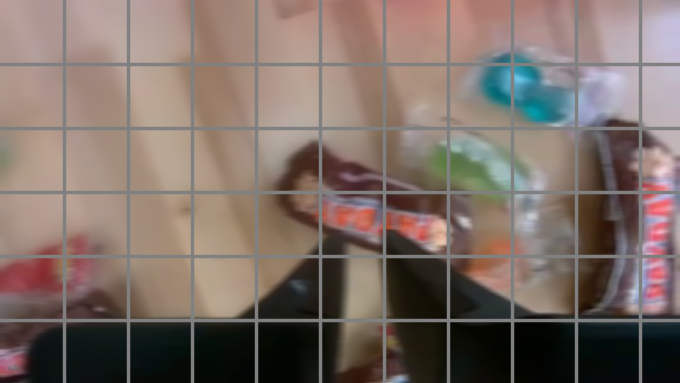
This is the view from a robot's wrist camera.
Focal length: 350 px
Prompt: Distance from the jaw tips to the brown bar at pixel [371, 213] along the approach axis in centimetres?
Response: Approximately 4.8 cm.

